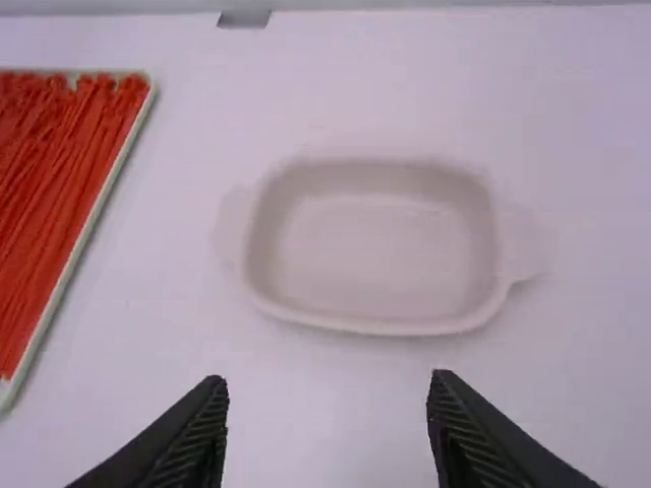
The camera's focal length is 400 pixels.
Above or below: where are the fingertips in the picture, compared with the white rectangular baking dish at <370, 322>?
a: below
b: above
a: below
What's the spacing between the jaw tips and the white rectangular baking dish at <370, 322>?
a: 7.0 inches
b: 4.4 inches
a: 7.0 inches
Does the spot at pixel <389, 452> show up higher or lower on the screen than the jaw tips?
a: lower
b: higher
a: lower
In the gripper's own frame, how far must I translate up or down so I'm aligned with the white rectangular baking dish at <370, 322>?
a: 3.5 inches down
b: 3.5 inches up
a: 3.5 inches down
